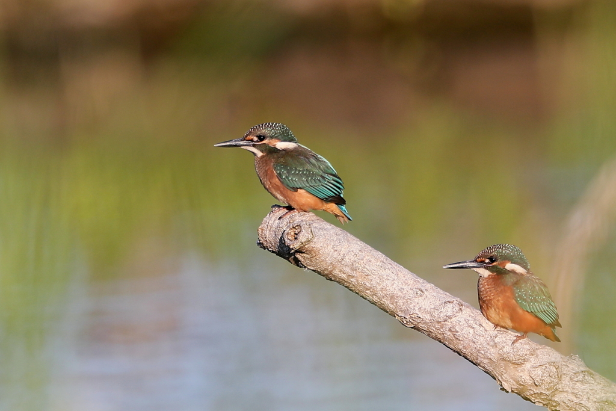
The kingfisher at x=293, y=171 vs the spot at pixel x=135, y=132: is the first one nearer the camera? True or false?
false
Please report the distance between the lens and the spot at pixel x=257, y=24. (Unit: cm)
53.3 cm
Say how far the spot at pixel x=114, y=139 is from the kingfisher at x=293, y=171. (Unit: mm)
490 mm
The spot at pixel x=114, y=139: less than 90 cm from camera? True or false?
true
